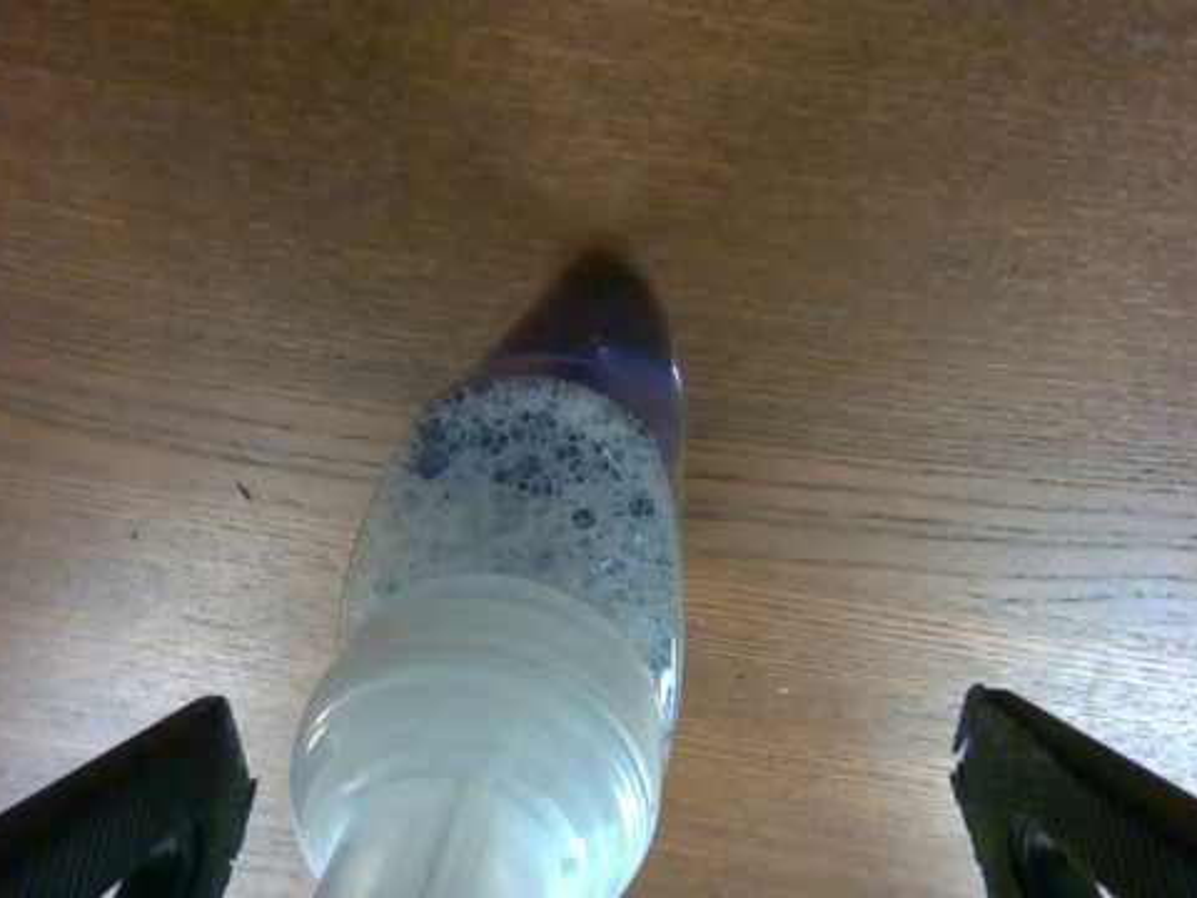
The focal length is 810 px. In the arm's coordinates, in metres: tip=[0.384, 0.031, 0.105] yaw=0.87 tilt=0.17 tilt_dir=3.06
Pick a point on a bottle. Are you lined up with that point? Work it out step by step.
Bottle: at (495, 702)
Going straight down, the gripper lands at: (603, 737)
Error right in the image ≈ -0.010 m
Error up in the image ≈ 0.011 m
Image right, in the arm's axes = (cos(yaw), sin(yaw)) = (cos(0.87), sin(0.87)) = (0.645, 0.764)
Image up, in the arm's axes = (-sin(yaw), cos(yaw)) = (-0.764, 0.645)
Move = error right * image right + error up * image up = -0.010 * (0.645, 0.764) + 0.011 * (-0.764, 0.645) = (-0.015, -0.001) m
New position = tip + move = (0.384, 0.031) + (-0.015, -0.001) = (0.369, 0.030) m
Length of the move = sqrt((-0.015)^2 + (-0.001)^2) = 0.015 m
Lined up (within 0.02 m)? 0.015 < 0.02, so yes
